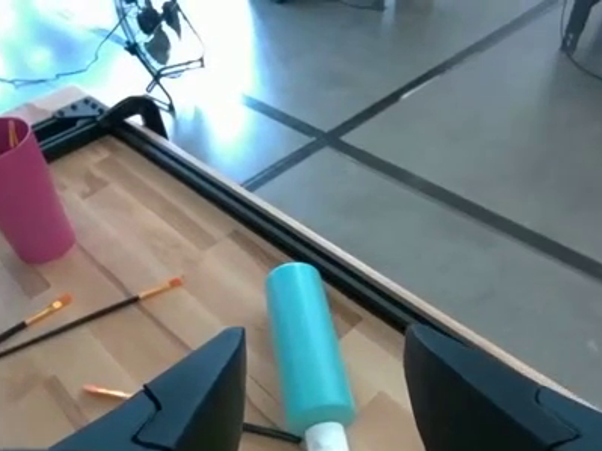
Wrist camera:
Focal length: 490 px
1. In a mirrored, selfie-style preview of this shot, which way from the pink cup at column 6, row 181 is the teal bottle at column 314, row 383: right or left?
left
2. A tool is carried from the pink cup at column 6, row 181 straight over to the teal bottle at column 314, row 383. Does it head right or left in the picture?
right
